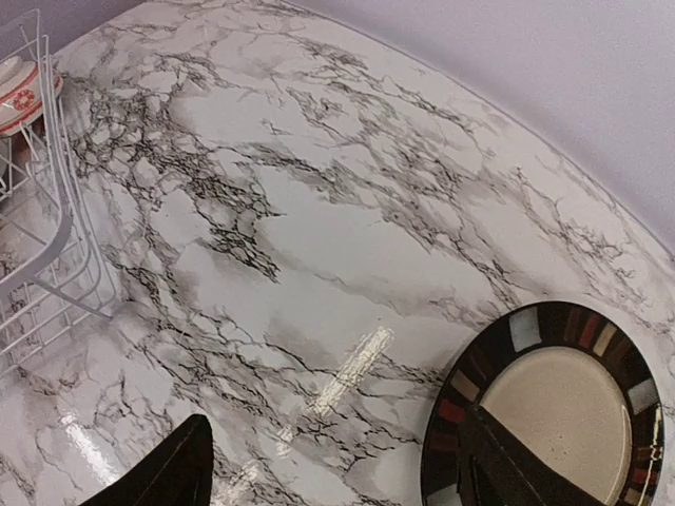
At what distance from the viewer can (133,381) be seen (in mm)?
217

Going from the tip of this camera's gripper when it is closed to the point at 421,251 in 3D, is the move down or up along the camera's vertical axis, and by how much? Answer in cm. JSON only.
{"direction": "up", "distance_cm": 5.1}

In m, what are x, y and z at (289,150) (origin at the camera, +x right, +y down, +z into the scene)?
(-0.035, -0.090, 0.318)

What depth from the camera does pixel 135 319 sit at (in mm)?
238

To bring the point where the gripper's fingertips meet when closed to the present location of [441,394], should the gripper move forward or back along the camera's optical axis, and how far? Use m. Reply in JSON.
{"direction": "forward", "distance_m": 0.108}

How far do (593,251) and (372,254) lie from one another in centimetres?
22.7

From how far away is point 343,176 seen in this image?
308 mm

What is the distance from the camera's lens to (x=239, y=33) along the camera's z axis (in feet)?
1.36

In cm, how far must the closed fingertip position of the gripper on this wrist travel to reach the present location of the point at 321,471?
14.0

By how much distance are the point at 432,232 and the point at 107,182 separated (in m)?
0.29

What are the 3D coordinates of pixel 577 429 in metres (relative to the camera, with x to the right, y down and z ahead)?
(0.193, 0.139, 0.213)

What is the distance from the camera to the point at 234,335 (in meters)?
0.24

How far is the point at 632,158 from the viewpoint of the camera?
299 mm

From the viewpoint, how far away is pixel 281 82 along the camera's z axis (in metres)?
0.36

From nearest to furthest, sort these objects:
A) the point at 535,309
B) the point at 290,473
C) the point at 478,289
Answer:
the point at 290,473, the point at 535,309, the point at 478,289

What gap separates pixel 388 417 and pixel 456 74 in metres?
0.39

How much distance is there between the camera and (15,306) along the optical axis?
9.05 inches

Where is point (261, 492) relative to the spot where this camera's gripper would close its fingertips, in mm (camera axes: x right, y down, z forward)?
(-44, 101, 98)

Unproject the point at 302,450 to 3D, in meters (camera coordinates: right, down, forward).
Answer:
(-0.017, 0.127, 0.207)

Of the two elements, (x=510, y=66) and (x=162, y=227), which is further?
(x=510, y=66)

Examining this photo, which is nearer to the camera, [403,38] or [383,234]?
[383,234]

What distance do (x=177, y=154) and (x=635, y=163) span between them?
48.5 cm

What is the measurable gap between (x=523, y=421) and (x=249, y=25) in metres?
0.54

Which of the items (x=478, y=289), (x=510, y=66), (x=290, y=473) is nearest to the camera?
(x=290, y=473)

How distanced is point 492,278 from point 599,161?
23.0 cm

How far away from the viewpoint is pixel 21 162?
301 mm

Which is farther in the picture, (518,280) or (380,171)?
(380,171)
